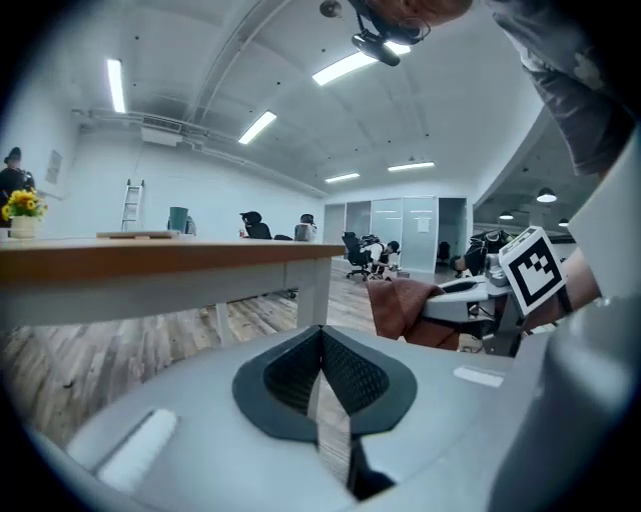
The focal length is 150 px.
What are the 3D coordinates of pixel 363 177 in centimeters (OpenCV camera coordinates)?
(169.1, -292.4, 529.7)

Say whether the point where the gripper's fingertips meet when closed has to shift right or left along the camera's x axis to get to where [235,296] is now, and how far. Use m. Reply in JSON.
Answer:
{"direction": "left", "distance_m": 0.112}

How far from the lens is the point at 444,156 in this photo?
3.296 m

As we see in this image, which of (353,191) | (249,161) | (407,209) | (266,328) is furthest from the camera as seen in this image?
(353,191)

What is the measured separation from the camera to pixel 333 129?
334.9 cm

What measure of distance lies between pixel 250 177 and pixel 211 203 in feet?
4.755

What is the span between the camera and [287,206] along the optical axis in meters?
5.233

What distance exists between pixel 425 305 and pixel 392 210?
17.539 ft

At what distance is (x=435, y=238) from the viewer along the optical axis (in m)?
3.911

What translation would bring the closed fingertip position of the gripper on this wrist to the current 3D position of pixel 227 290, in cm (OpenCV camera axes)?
(-11.6, -0.9, 5.3)

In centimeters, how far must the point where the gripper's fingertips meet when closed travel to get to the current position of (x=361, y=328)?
133.7

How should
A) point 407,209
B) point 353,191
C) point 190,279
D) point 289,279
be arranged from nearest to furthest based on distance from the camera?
point 190,279
point 289,279
point 407,209
point 353,191

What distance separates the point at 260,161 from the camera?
3.816m

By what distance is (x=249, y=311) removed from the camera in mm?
1407

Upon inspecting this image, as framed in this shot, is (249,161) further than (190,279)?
Yes

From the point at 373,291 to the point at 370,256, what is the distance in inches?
107.96

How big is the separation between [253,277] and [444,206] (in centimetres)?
584.1

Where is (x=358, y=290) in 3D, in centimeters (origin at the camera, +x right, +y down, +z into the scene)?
(62.2, 58.3, 231.7)

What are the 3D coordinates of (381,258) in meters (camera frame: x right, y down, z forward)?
(1.217, 0.091, 2.828)

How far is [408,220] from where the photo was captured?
4407 mm

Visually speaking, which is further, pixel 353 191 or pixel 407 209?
pixel 353 191

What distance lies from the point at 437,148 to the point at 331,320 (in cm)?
525.7

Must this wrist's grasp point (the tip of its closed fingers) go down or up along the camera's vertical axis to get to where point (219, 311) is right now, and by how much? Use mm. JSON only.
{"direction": "down", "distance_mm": 290}

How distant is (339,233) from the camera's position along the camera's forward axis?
5.865m

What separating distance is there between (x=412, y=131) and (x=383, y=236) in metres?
3.282

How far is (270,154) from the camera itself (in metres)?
3.989
